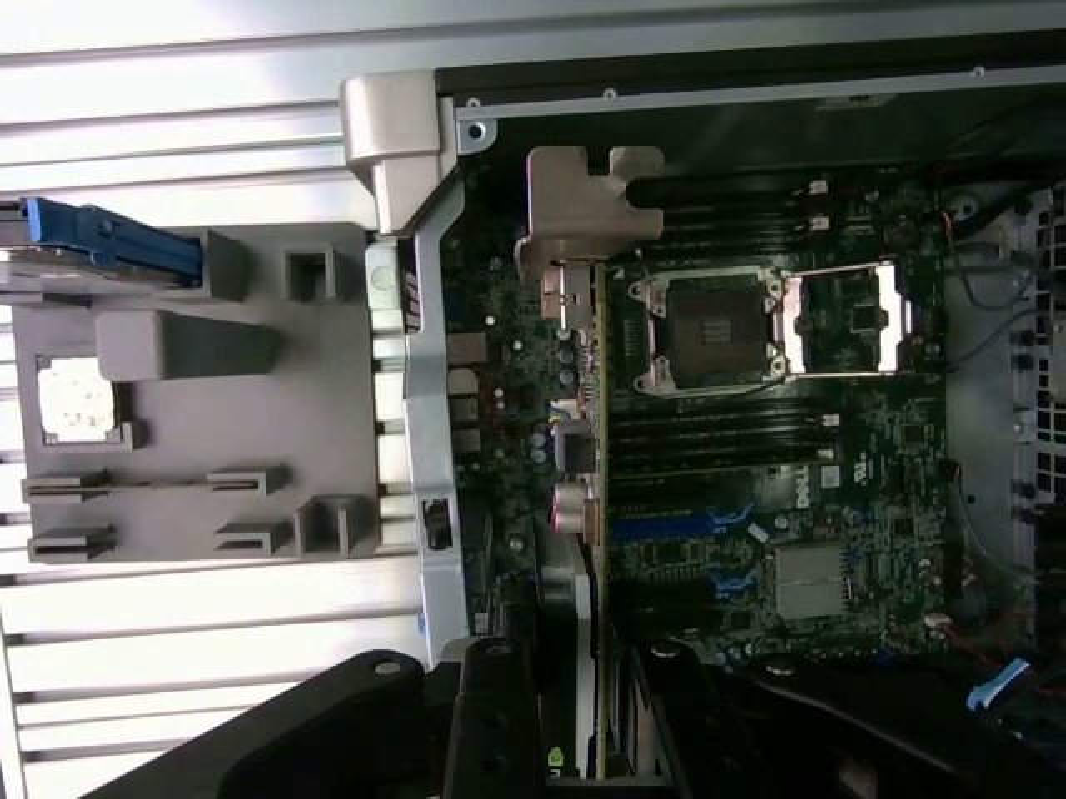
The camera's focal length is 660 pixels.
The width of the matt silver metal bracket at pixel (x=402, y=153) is 41 mm.
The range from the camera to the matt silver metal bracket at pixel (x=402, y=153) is 238 mm.
